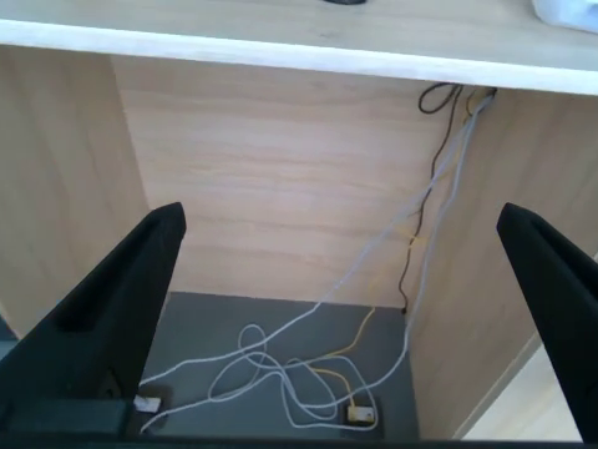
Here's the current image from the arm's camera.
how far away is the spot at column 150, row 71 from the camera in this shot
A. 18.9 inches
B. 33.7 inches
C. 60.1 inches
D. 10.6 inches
B

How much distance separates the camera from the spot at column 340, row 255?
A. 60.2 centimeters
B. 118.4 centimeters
B

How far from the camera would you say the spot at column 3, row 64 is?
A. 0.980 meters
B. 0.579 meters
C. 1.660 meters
B

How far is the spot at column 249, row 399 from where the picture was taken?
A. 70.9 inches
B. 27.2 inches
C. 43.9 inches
C

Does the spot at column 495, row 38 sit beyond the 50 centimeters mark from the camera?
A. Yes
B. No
B

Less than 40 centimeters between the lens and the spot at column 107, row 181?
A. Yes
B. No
B

